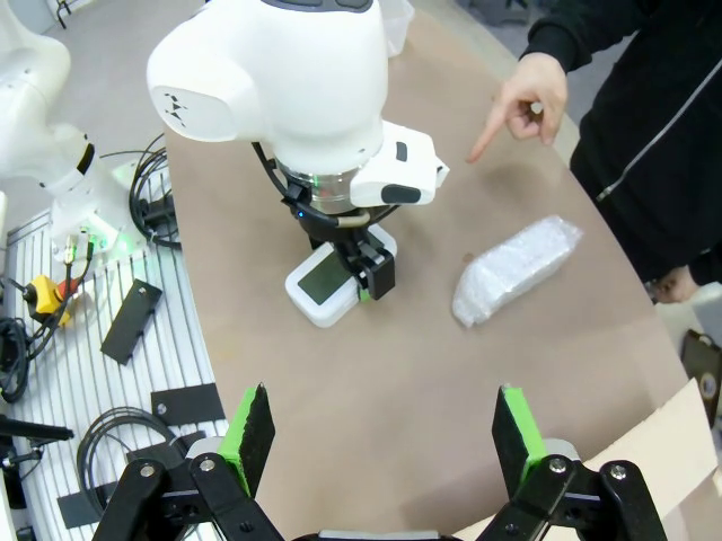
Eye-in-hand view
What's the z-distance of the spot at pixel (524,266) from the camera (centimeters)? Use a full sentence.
The depth of the spot at pixel (524,266) is 43.9 cm.

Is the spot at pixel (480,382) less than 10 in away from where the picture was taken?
no

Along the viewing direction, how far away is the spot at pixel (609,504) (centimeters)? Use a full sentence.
Measured from the camera, the spot at pixel (609,504) is 8.2 cm away.

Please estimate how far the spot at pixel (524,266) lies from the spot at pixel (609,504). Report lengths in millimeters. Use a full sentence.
As the crow flies, the spot at pixel (524,266) to the spot at pixel (609,504) is 383 mm.

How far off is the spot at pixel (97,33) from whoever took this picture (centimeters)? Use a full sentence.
From where the picture was taken, the spot at pixel (97,33) is about 235.7 cm away.

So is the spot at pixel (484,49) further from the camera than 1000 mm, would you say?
yes

